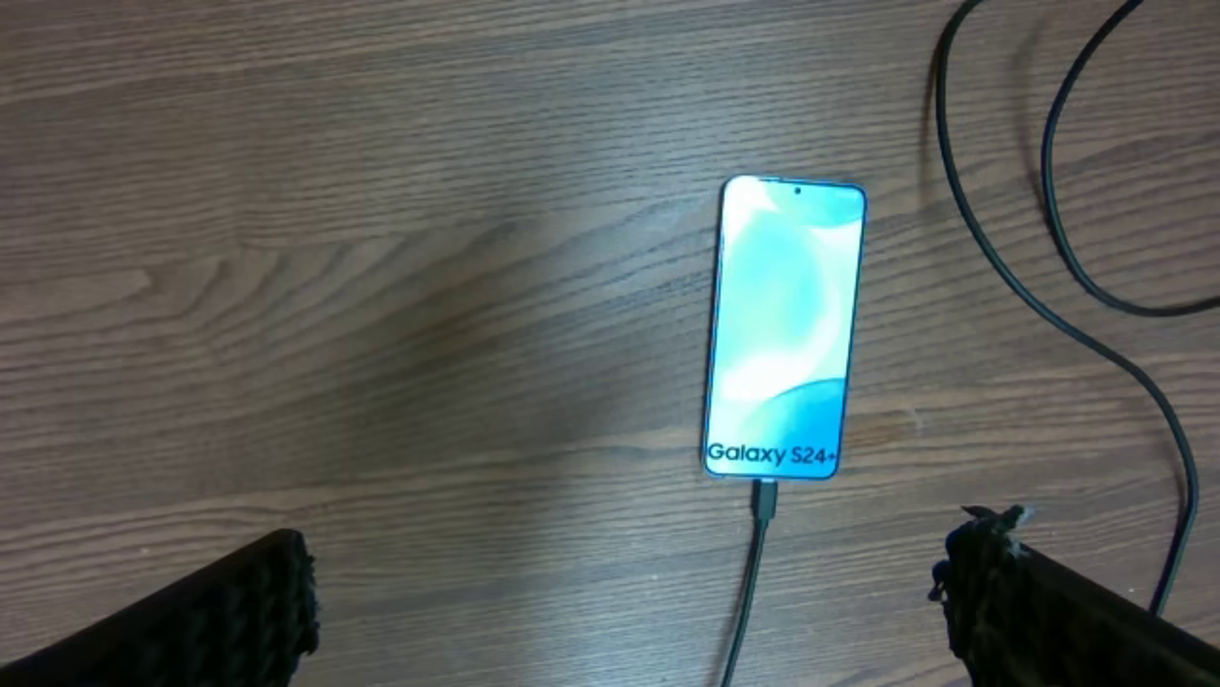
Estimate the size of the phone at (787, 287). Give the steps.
True size ≈ 15.8 cm
Edge pixels: (772, 478), (796, 179)
Size in the image = √((796 - 772)² + (478 - 179)²) = 300 px
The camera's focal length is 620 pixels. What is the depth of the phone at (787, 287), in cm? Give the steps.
Depth = focal length × true size / size in the image = 620 × 15.8 / 300 = 32.7 cm
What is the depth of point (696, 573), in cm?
34.8
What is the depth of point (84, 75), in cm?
29.7
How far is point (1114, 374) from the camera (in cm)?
35.0
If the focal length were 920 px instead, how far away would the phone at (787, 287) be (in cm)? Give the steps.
Depth = focal length × true size / size in the image = 920 × 15.8 / 300 = 48.5 cm
